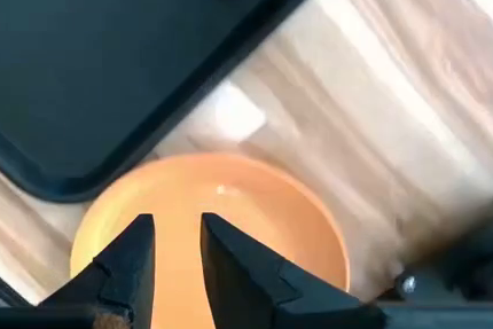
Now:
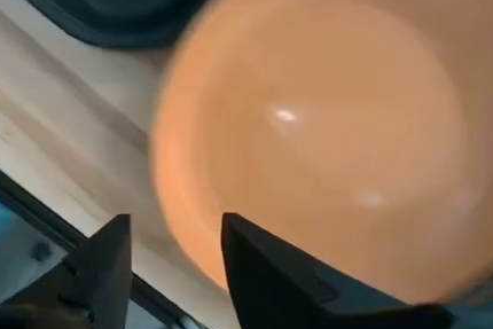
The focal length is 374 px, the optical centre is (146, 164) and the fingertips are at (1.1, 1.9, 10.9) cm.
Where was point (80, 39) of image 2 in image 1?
[30, 194]
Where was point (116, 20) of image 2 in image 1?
[55, 180]
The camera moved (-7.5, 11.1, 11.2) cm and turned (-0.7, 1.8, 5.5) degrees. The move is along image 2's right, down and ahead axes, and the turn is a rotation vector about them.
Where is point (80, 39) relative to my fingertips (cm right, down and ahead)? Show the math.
In image 1: (30, 194)
Lens distortion: small
With the camera's turn undone = (30, 194) rotated by (0.7, -1.8, -5.5) degrees = (20, 201)
Shift in y = 201 - 39 = 162 px
Pixels from centre = 201 - 164 = 37 px
Depth = (focal length * move down - pixels from centre * move ahead) / shift = (374 * 11.1 - 37 * 11.2) / 162 = (4151.4 - 414.4) / 162 = 3737 / 162 = 23.1 cm
Right of the camera = (x - centre x) * depth / focal length = (80 - 146) * 23.1 / 374 = -4.1 cm
Down from the camera = (y - centre y) * depth / focal length = (39 - 164) * 23.1 / 374 = -7.7 cm
Offset = (right, down, depth) - fingertips = (-4.1, -7.7, 23.1) - (1.1, 1.9, 10.9) = (-5.2, -9.6, 12.2) cm
Between the fingers? no
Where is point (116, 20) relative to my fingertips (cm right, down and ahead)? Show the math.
In image 1: (55, 180)
Lens distortion: small
With the camera's turn undone = (55, 180) rotated by (0.7, -1.8, -5.5) degrees = (44, 185)
Shift in y = 185 - 20 = 165 px
Pixels from centre = 185 - 164 = 21 px
Depth = (focal length * move down - pixels from centre * move ahead) / shift = (374 * 11.1 - 21 * 11.2) / 165 = (4151.4 - 235.2) / 165 = 3916.2 / 165 = 23.7 cm
Right of the camera = (x - centre x) * depth / focal length = (116 - 146) * 23.7 / 374 = -1.9 cm
Down from the camera = (y - centre y) * depth / focal length = (20 - 164) * 23.7 / 374 = -9.1 cm
Offset = (right, down, depth) - fingertips = (-1.9, -9.1, 23.7) - (1.1, 1.9, 10.9) = (-3.0, -11.0, 12.8) cm
Between the fingers? no
